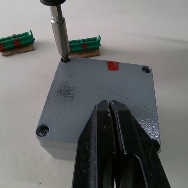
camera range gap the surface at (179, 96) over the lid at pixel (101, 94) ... 75 millimeters.
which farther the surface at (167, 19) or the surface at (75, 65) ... The surface at (167, 19).
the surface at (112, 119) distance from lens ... 84 millimeters.
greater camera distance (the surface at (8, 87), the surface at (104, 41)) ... The surface at (104, 41).
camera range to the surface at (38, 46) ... 216 millimeters.
